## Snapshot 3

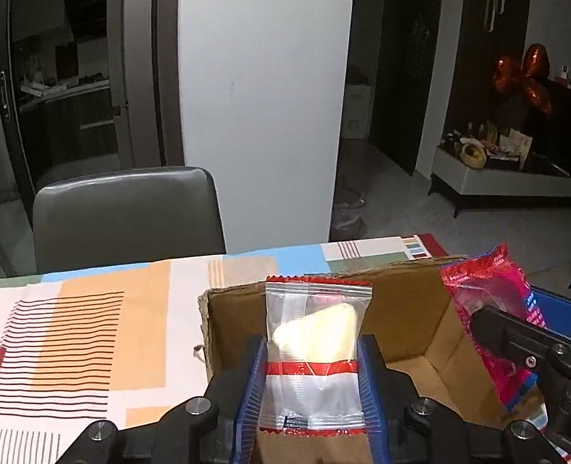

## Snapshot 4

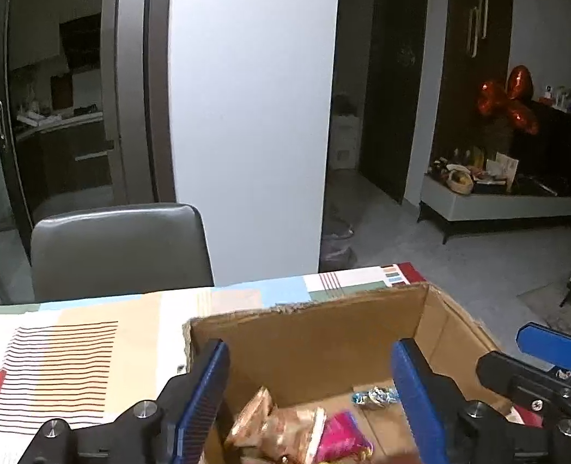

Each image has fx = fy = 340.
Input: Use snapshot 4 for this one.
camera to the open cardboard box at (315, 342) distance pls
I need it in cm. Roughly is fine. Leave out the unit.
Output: 29
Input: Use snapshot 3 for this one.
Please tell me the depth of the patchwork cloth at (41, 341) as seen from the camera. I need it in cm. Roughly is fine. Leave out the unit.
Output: 35
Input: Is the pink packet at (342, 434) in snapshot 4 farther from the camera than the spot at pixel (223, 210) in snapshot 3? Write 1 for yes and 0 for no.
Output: 0
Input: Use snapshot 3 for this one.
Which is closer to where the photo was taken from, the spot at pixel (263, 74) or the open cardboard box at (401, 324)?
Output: open cardboard box at (401, 324)
